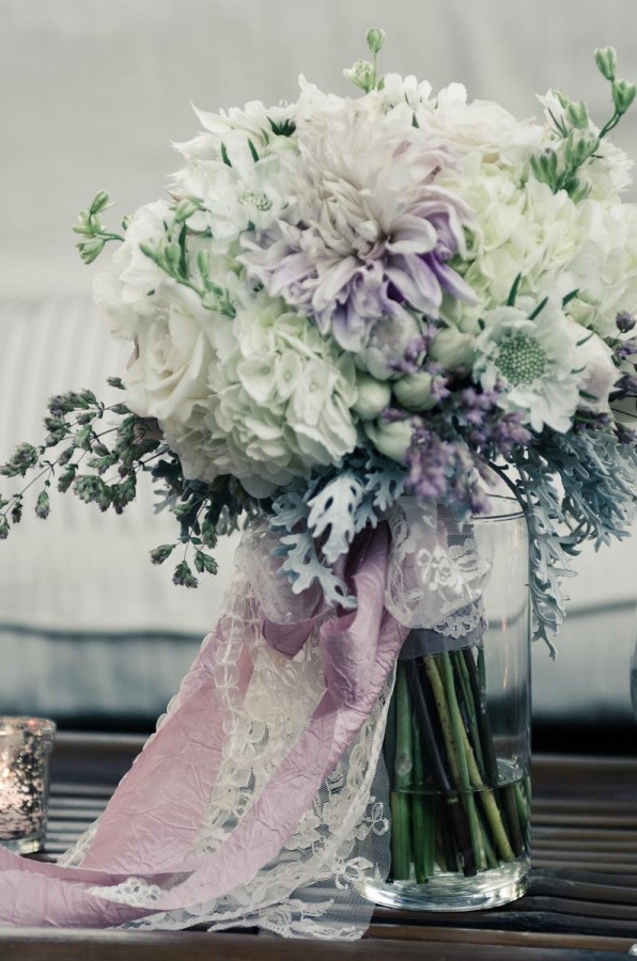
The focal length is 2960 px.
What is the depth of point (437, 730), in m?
1.74
